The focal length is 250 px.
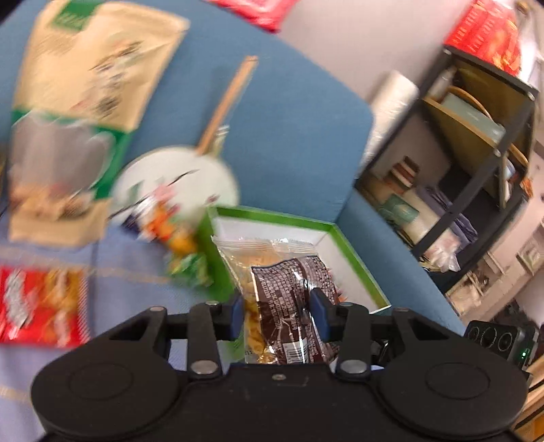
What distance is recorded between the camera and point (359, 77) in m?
0.464

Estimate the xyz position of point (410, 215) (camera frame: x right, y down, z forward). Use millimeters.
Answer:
(391, -51, 677)

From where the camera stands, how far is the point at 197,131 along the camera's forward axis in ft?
1.015

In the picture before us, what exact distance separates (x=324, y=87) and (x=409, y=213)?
0.457 m

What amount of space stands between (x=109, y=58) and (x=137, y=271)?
0.253 metres

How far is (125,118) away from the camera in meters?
0.222

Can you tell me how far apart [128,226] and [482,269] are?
2357 mm

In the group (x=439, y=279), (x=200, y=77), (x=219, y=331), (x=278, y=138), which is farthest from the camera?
(x=439, y=279)

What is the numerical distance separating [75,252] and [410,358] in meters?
0.330

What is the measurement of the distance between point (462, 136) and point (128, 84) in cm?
74.0

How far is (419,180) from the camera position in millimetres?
822

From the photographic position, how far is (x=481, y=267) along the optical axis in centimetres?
161.6

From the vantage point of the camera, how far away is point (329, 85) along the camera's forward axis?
0.394m

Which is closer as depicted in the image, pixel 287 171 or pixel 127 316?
pixel 127 316

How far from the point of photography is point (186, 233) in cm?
34.9

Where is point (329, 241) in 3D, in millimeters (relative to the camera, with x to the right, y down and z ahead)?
(105, 18, 520)

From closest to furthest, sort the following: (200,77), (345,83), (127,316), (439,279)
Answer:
(127,316) → (200,77) → (345,83) → (439,279)

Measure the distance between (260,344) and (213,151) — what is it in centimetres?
26.9

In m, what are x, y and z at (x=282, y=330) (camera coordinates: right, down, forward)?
(0.002, 0.057, 0.140)

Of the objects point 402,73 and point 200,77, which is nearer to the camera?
point 200,77

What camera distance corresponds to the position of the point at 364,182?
0.657m

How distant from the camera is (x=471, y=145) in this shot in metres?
0.514

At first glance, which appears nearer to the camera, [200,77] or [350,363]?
[350,363]
